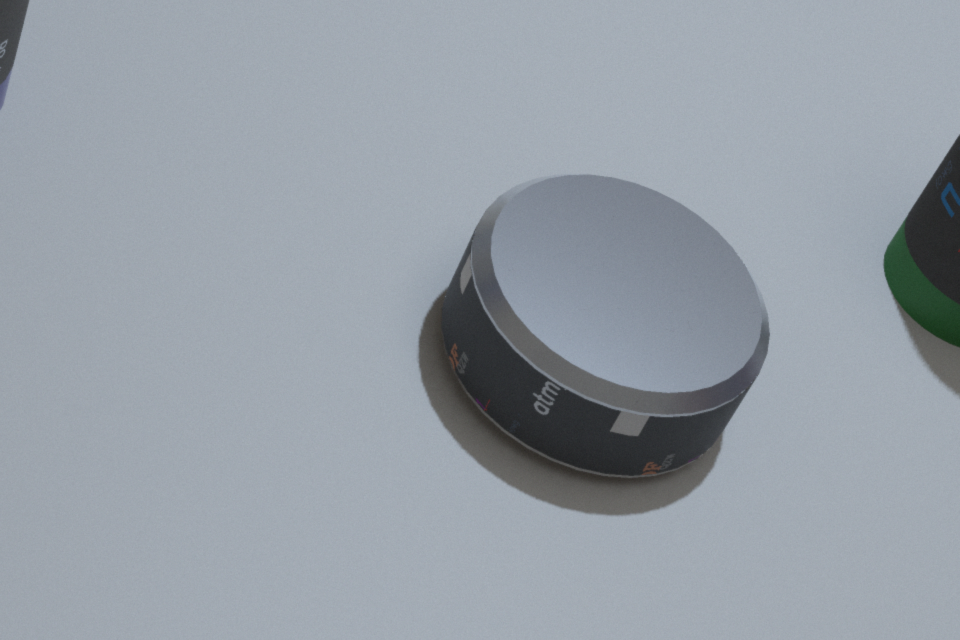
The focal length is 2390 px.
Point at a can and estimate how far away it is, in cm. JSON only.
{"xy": [603, 325], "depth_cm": 62.0}
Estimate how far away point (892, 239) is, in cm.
73.1
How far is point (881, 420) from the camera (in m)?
0.682
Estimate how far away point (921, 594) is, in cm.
64.2
